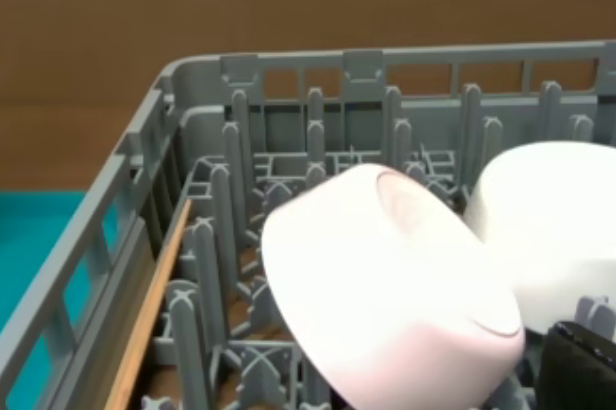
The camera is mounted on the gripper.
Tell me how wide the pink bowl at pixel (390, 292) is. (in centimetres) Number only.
10.1
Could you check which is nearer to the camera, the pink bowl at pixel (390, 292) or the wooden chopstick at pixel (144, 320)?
pink bowl
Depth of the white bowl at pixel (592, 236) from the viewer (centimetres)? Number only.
25.1
